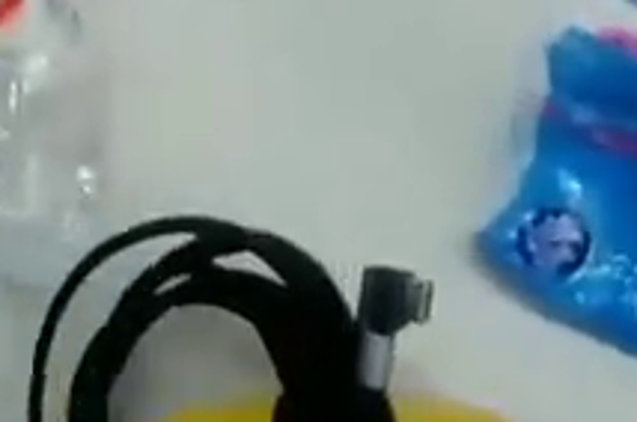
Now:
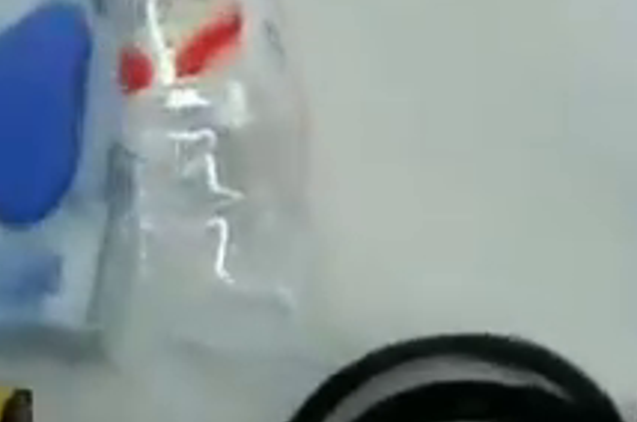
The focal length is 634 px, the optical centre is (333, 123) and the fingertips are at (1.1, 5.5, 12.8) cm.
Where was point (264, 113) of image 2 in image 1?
[61, 75]
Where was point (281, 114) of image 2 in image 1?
[77, 73]
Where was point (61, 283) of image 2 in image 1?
out of view
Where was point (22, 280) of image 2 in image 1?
out of view
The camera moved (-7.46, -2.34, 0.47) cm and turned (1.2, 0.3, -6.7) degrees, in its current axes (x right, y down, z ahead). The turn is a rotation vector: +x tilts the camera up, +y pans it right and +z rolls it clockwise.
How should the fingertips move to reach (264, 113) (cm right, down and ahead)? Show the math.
In image 1: (61, 75)
Lens distortion: too large to triangulate
Depth by eye ≈ 18.2 cm
Right of the camera = (x - centre x) × depth / focal length = (264 - 333) × 18.2 / 634 = -2.0 cm
Down from the camera = (y - centre y) × depth / focal length = (113 - 123) × 18.2 / 634 = -0.3 cm
From the fingertips = (right, down, depth) - fingertips = (-2.0, -0.3, 18.2) - (1.1, 5.5, 12.8) = (-3.1, -5.8, 5.4) cm
Between the fingers? no
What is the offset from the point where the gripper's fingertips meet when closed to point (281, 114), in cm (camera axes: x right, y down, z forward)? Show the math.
In image 1: (77, 73)
Lens distortion: too large to triangulate
Depth by eye ≈ 18.8 cm
Right of the camera = (x - centre x) × depth / focal length = (281 - 333) × 18.8 / 634 = -1.5 cm
Down from the camera = (y - centre y) × depth / focal length = (114 - 123) × 18.8 / 634 = -0.3 cm
From the fingertips = (right, down, depth) - fingertips = (-1.5, -0.3, 18.8) - (1.1, 5.5, 12.8) = (-2.6, -5.8, 6.0) cm
Between the fingers? no
